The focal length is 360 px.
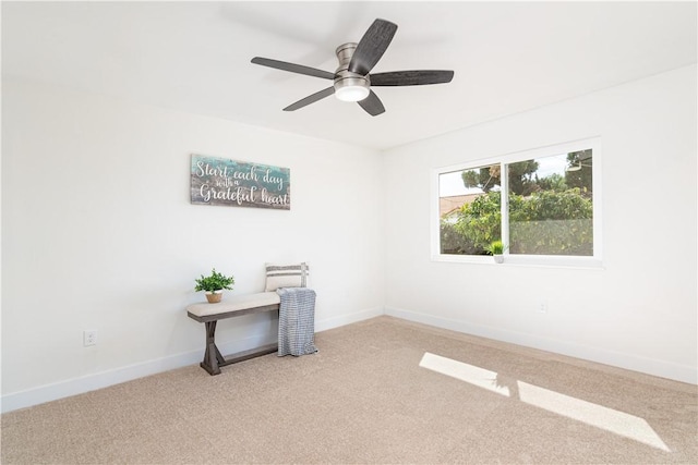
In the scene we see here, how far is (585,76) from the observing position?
9.27 ft

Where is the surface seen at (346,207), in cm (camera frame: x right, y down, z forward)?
(-4, -33, 476)

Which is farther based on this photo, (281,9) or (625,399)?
(625,399)

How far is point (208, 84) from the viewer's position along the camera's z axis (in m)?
2.81

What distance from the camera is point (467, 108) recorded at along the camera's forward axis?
347cm

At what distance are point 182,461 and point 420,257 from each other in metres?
3.46

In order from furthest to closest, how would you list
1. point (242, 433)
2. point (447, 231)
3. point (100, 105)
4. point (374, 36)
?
point (447, 231)
point (100, 105)
point (242, 433)
point (374, 36)

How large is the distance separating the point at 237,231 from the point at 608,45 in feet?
11.2

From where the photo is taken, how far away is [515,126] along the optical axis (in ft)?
12.2

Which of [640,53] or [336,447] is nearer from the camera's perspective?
[336,447]

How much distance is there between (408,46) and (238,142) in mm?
2114

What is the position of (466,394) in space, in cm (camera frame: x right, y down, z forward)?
(85, 118, 260)

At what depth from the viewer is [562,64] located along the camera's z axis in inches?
103

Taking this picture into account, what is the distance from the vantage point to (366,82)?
2.26 m

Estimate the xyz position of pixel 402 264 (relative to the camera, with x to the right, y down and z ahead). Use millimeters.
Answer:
(746, 437, 4934)

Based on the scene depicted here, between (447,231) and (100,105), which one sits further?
(447,231)

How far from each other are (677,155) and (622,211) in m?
0.55

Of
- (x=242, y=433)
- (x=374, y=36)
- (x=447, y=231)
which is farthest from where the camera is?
(x=447, y=231)

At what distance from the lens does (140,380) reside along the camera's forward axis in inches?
117

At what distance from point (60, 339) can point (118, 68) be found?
2.08m

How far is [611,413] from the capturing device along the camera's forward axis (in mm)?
2295

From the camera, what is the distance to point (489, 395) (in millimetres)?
2576

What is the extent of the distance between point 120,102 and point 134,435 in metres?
2.56
